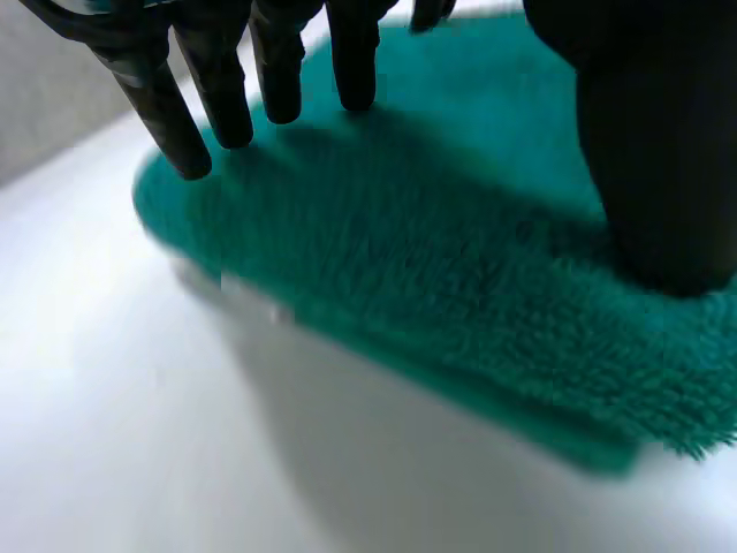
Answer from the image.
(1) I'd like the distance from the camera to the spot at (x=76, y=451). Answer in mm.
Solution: 167 millimeters
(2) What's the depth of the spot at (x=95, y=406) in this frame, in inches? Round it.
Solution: 7 inches
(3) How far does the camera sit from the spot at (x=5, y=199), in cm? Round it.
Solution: 48 centimeters
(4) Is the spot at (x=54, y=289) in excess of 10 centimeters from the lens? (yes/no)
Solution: yes
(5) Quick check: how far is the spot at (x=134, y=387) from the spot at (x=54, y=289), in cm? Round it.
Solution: 13 centimeters
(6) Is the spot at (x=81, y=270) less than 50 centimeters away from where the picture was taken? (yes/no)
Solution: yes
